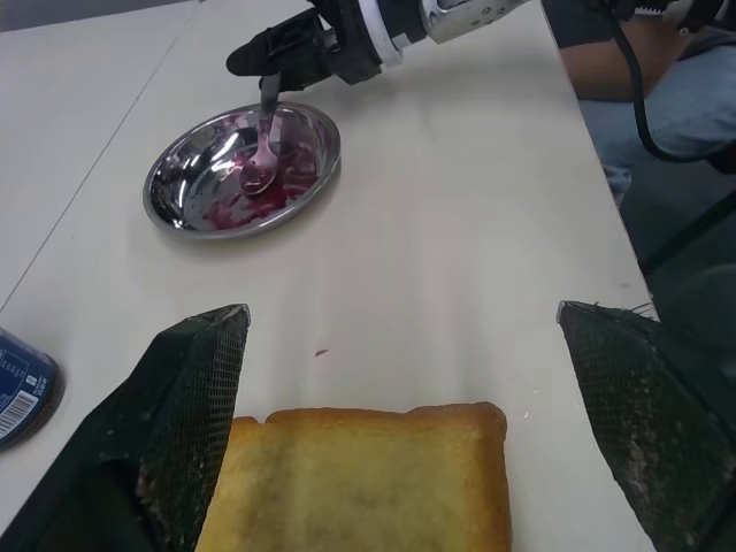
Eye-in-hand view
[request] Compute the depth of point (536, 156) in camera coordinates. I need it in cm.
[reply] Approximately 30.5 cm
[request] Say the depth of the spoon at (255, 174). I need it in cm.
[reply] Approximately 33.7 cm
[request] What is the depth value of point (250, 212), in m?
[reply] Approximately 0.315 m
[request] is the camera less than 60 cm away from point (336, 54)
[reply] Yes
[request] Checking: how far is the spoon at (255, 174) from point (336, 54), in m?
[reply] Approximately 0.102 m
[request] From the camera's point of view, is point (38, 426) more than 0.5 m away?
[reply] No
